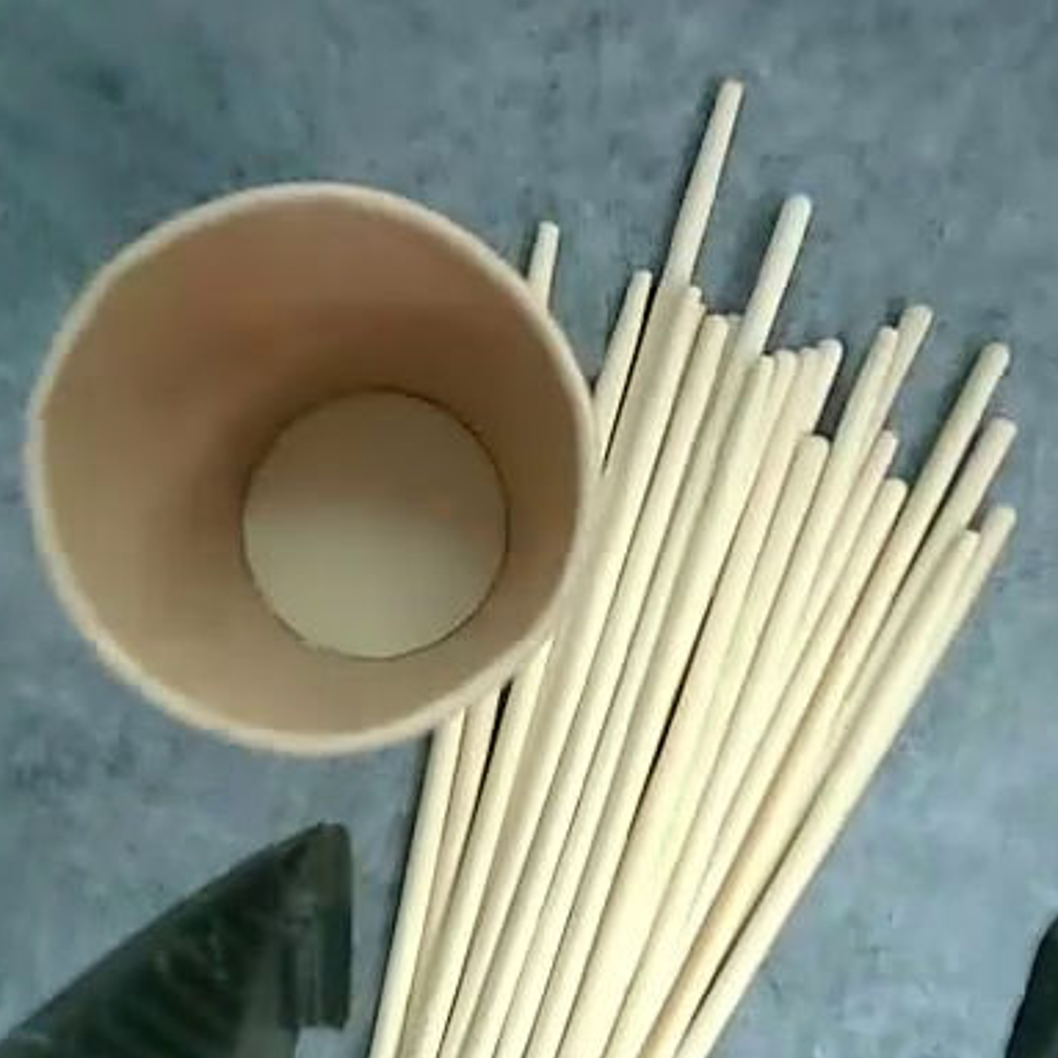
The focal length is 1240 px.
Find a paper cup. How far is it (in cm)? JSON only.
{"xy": [310, 459], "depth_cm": 25.1}
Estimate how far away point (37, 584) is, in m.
0.251
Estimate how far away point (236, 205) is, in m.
0.163
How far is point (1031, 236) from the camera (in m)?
0.263
